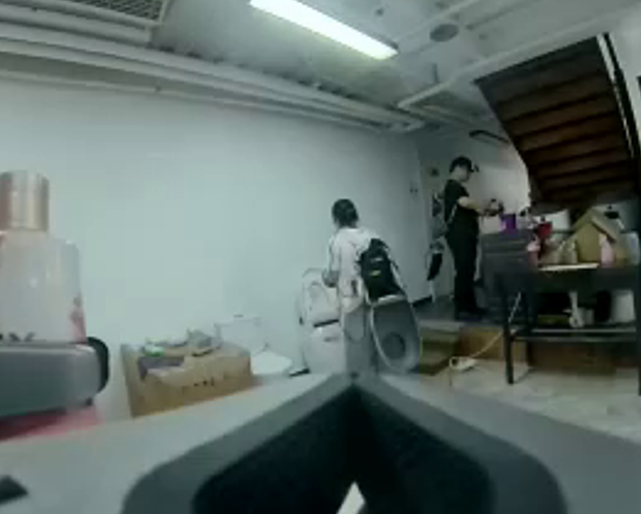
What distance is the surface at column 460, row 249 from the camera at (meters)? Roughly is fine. 3.42
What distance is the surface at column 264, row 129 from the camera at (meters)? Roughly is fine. 3.25
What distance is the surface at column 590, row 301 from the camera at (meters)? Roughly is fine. 2.56
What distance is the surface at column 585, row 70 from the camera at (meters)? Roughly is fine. 2.66
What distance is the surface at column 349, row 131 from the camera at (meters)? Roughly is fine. 3.93
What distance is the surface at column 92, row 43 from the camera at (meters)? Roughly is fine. 1.91
